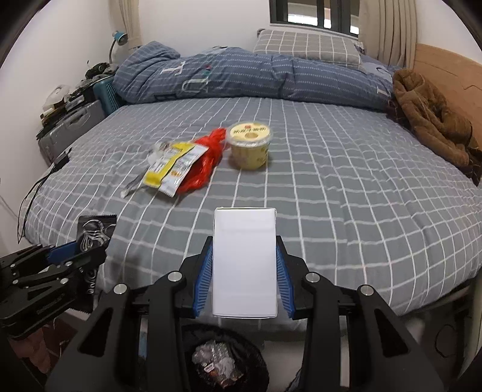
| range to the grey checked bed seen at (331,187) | 12.1 in |
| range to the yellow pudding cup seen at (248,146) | 12.0 in |
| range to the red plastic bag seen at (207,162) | 12.7 in |
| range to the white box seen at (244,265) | 4.0 in |
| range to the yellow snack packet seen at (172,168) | 11.6 in |
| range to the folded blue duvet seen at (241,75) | 27.8 in |
